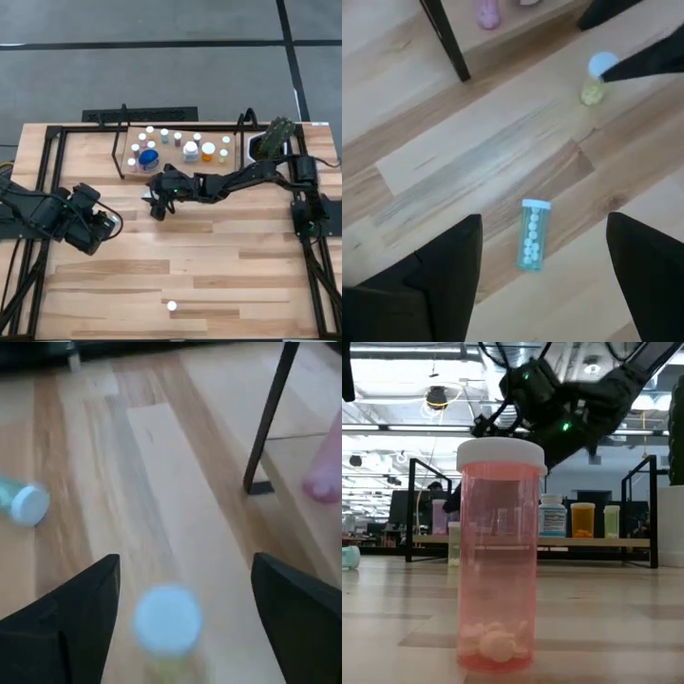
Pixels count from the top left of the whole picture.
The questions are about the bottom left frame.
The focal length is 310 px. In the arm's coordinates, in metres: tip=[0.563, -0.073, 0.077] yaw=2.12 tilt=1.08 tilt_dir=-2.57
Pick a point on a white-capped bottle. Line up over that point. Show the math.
White-capped bottle: at (166, 620)
Going straight down, the gripper lands at: (187, 589)
Offset right in the picture ~ -0.008 m
Offset up in the picture ~ -0.013 m
Picture right, in the arm's axes = (cos(yaw), sin(yaw)) = (cos(2.12), sin(2.12)) = (-0.522, 0.853)
Picture up, in the arm's axes = (-sin(yaw), cos(yaw)) = (-0.853, -0.522)
Move = offset right * picture right + offset up * picture up = -0.008 * (-0.522, 0.853) + (-0.013) * (-0.853, -0.522) = (0.015, 0.000) m
Target = tip + move = (0.563, -0.073) + (0.015, 0.000) = (0.578, -0.073) m
Length of the move = sqrt(0.015**2 + 0.000**2) = 0.015 m
Lined up before the move (within 0.02 m)? 0.015 < 0.02, so yes
